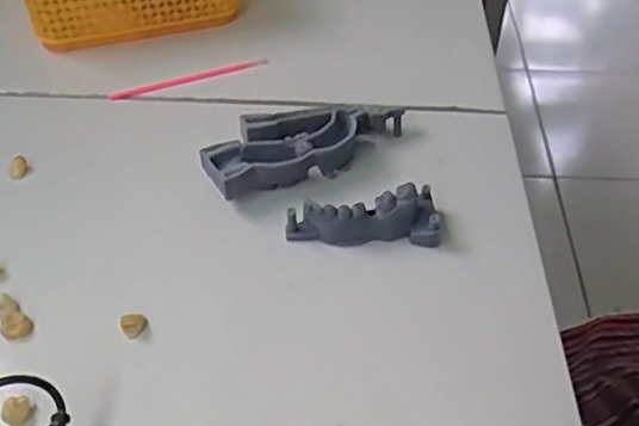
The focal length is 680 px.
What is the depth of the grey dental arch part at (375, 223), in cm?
32.4
